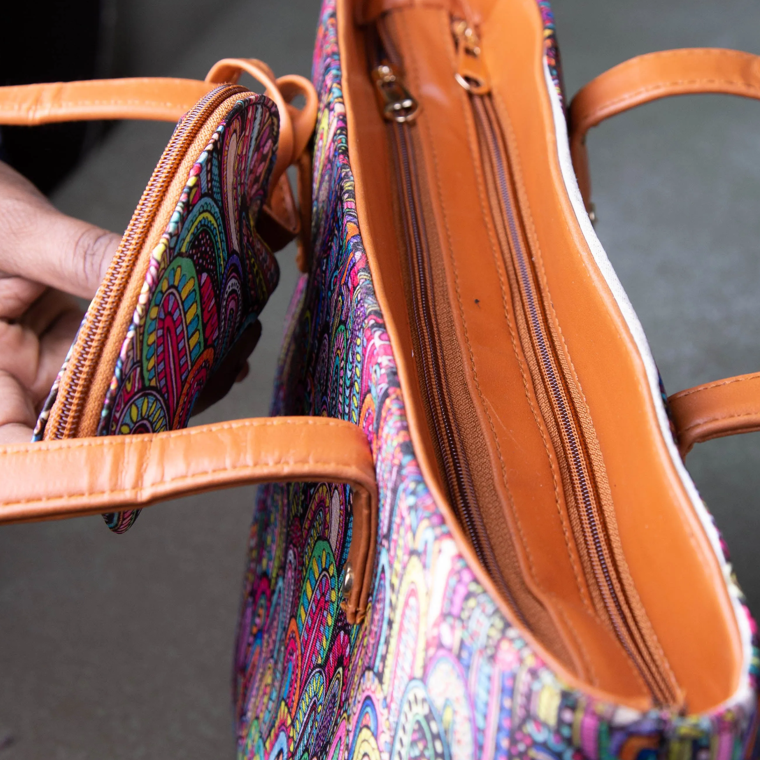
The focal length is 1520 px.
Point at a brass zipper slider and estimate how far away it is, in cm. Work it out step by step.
Pixel: (469, 58)
Endpoints: (459, 19), (478, 93)
Size in the image = sqrt((478 - 459)^2 + (93 - 19)^2) = 76 px
Actual size: about 2.9 cm
Distance = focal length * actual size / size in the image = 1520 * 2.9 / 76 = 58.0 cm
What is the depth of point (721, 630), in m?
0.39
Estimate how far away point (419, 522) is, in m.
0.40
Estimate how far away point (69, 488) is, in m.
0.41
